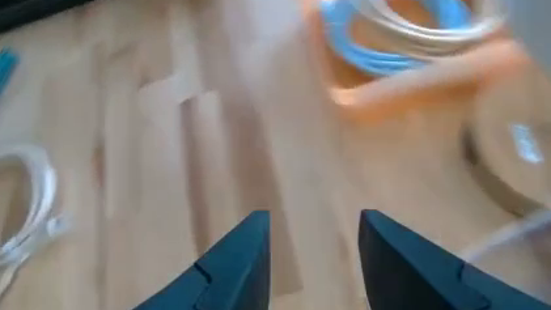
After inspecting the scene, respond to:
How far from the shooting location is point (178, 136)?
1.475 feet

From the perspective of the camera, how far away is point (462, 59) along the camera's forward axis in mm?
352

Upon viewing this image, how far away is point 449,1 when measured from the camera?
42.4 cm

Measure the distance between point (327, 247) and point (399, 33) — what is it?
20.5 cm

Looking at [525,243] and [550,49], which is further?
[525,243]

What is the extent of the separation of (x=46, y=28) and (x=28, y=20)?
0.038m

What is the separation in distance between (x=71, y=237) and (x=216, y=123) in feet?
0.605

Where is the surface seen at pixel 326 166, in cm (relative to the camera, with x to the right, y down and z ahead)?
(4.8, 1.1, 39.4)

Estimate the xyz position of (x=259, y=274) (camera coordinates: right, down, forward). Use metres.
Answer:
(-0.003, 0.023, 0.083)

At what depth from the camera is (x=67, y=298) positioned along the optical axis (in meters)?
0.393

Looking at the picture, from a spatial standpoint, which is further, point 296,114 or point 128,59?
point 128,59

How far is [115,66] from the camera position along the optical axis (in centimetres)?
52.1

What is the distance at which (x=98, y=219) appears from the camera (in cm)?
42.5

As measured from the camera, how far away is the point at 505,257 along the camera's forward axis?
1.063 feet

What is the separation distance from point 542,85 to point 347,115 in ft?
0.538

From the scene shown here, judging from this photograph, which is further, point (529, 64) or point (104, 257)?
point (104, 257)

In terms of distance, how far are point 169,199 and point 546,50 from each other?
33.3 centimetres

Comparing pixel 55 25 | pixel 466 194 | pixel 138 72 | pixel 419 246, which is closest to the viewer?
pixel 419 246

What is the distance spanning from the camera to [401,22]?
1.270ft

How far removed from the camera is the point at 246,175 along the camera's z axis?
1.343 ft

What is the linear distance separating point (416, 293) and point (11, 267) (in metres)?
0.464

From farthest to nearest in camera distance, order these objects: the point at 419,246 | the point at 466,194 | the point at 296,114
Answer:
the point at 296,114, the point at 466,194, the point at 419,246

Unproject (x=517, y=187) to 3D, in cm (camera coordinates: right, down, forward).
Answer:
(18.2, 2.5, 31.5)
